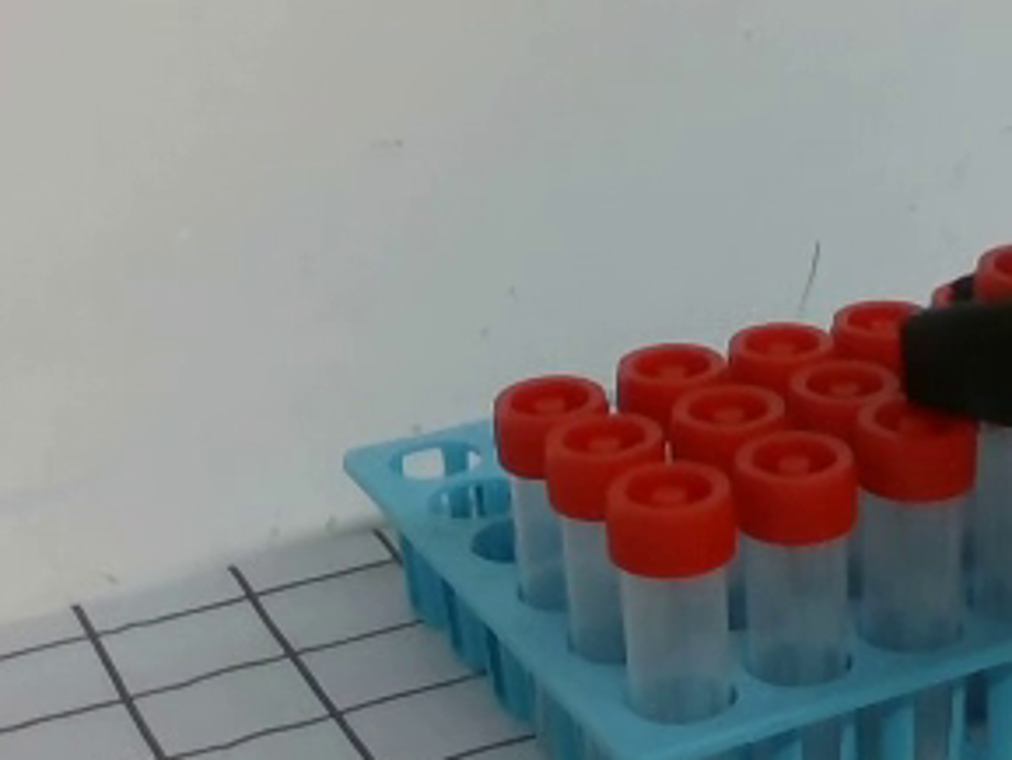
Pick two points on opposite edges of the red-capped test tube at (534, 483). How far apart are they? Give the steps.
Real size: about 5.4 cm
Endpoints: (516, 566), (558, 374)
Apparent size = sqrt((558 - 516)^2 + (566 - 374)^2) = 197 px
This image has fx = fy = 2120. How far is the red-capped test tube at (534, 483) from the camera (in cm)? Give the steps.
Distance from the camera = focal length * real size / apparent size = 2120 * 5.4 / 197 = 58.1 cm
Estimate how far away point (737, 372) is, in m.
0.57
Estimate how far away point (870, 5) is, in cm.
77.9
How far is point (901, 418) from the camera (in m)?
0.53
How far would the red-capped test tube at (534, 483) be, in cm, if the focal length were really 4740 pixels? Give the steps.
Distance from the camera = focal length * real size / apparent size = 4740 * 5.4 / 197 = 129.9 cm
